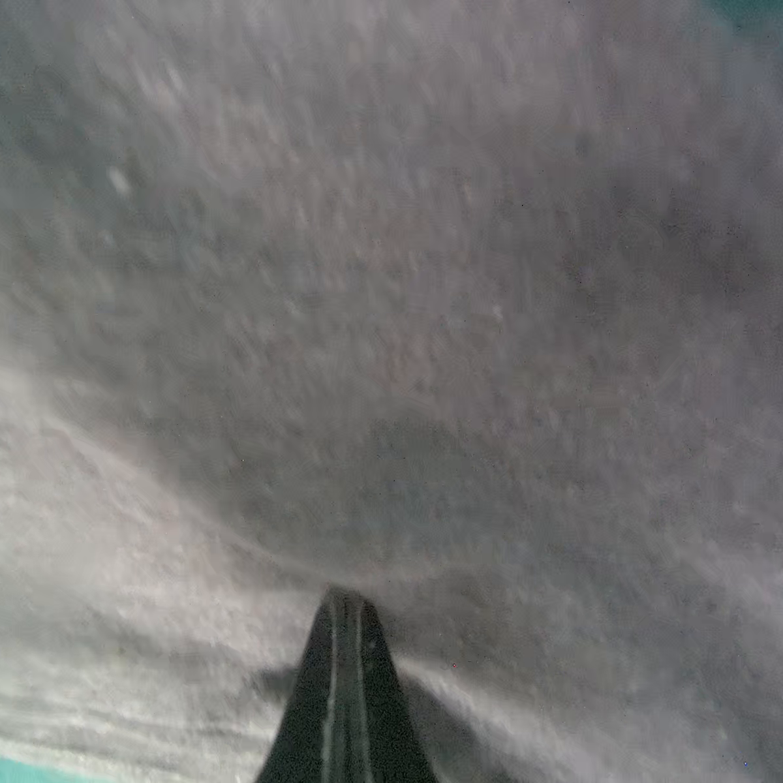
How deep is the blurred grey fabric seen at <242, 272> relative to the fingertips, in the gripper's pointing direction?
0.8 cm
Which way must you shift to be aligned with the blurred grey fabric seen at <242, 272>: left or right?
Left
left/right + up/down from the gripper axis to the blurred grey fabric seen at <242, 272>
1.4 cm left, then 7.2 cm up
